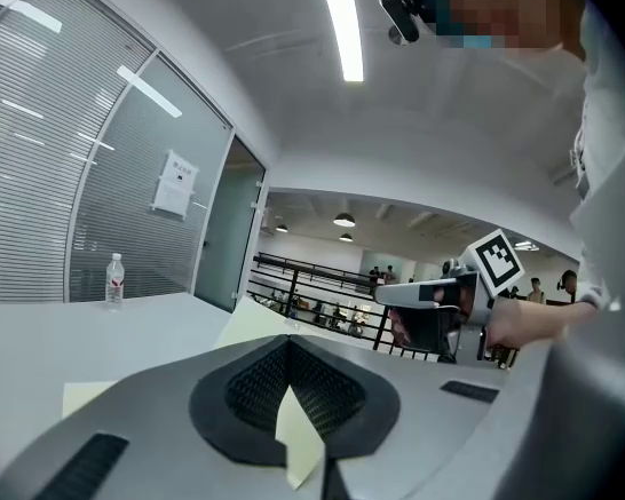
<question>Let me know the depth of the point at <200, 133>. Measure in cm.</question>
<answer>Roughly 114.2cm from the viewpoint.</answer>
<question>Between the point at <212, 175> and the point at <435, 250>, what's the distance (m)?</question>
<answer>5.769m or so.</answer>
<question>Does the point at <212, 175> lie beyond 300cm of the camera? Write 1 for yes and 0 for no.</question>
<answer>0</answer>
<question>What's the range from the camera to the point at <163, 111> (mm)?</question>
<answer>Close to 757mm.</answer>
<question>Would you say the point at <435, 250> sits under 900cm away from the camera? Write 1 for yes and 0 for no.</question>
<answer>1</answer>
